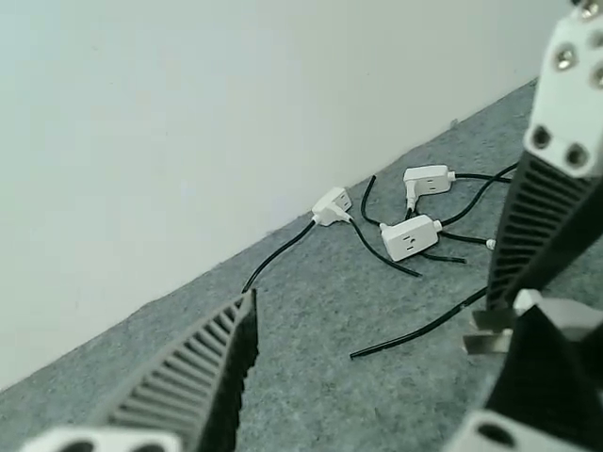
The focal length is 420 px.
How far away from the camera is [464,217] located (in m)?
0.433

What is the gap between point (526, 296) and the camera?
12.2 cm

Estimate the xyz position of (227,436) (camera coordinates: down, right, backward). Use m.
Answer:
(0.044, -0.015, -0.089)

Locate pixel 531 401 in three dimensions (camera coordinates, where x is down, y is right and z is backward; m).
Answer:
(0.036, 0.048, -0.088)

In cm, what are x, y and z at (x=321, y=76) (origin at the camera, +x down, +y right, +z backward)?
(-18.3, 2.7, -51.9)

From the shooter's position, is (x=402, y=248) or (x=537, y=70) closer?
(x=402, y=248)

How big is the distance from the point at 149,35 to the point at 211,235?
23.8cm

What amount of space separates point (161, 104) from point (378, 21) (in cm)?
27.7

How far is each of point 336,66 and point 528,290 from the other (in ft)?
1.485

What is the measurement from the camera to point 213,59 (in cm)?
46.9

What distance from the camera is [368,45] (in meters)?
0.525

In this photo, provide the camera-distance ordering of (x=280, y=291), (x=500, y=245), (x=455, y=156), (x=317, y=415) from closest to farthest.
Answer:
1. (x=500, y=245)
2. (x=317, y=415)
3. (x=280, y=291)
4. (x=455, y=156)

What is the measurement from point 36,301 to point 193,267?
18.1 cm

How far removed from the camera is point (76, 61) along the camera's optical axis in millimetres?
425

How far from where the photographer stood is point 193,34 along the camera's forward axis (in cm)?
45.2

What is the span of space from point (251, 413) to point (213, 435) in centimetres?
29.0

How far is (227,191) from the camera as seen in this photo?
1.746 feet

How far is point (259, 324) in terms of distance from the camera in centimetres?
42.9

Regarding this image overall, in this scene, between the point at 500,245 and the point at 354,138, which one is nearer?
the point at 500,245

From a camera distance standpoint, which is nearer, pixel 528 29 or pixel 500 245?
pixel 500 245

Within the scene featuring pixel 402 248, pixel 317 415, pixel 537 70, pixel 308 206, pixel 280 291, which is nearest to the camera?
pixel 317 415

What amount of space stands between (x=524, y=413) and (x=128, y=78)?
466mm

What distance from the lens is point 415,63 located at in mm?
557
